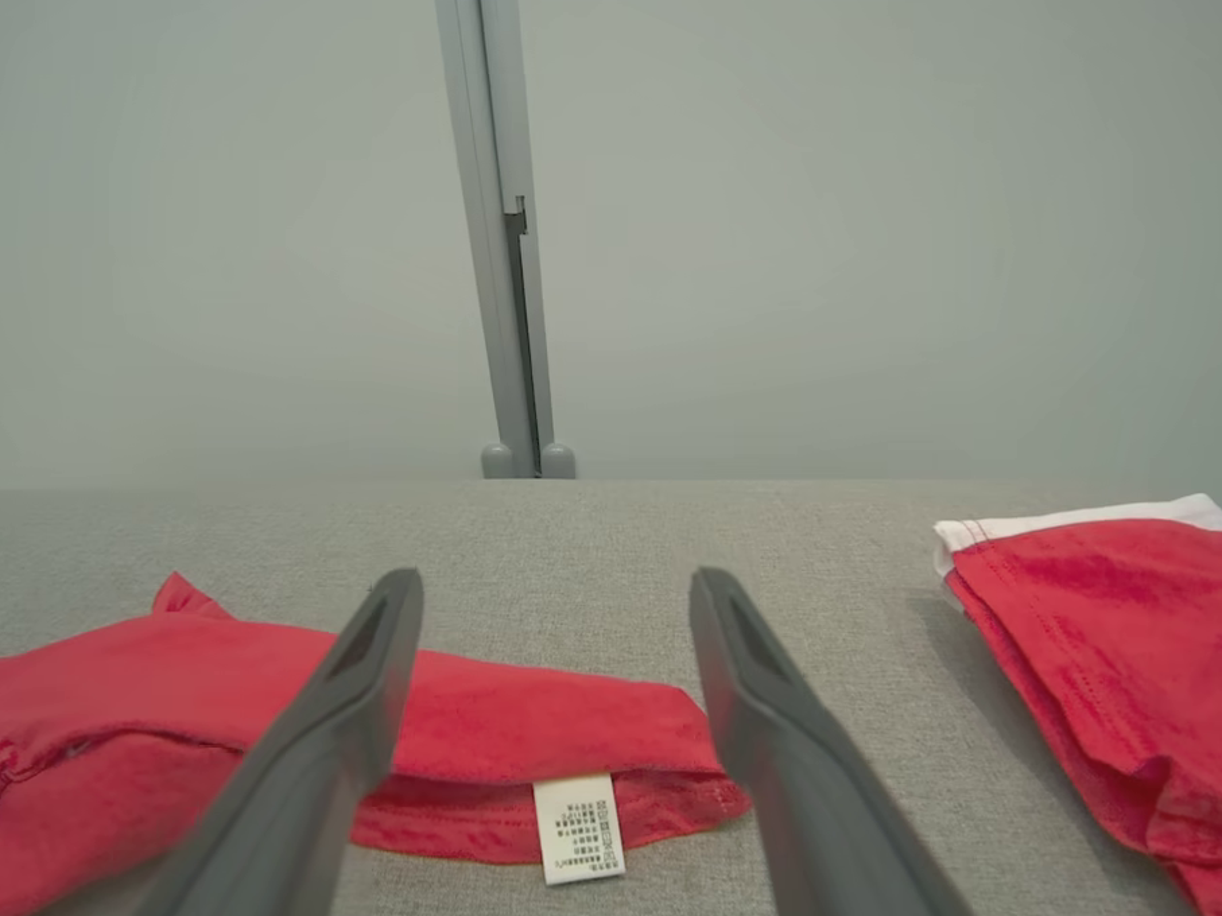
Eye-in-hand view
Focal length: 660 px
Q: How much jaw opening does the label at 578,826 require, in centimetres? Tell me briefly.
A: A grasp on the label at 578,826 requires a jaw opening of about 2.6 centimetres.
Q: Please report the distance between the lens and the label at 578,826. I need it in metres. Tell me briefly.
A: Along the camera's viewing axis, the label at 578,826 is 0.210 metres out.
